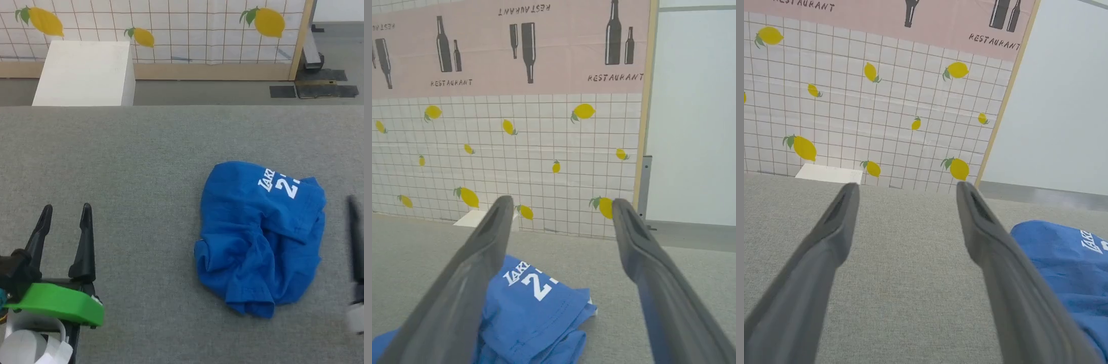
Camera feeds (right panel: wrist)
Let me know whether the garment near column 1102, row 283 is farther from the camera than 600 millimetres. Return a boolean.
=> false
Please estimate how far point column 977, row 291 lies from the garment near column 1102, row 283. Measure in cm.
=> approximately 11 centimetres
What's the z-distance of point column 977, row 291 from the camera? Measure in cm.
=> approximately 27 centimetres
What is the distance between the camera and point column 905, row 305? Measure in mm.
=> approximately 238 millimetres
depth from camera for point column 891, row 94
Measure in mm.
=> approximately 818 millimetres
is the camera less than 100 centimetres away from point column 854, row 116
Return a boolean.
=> true
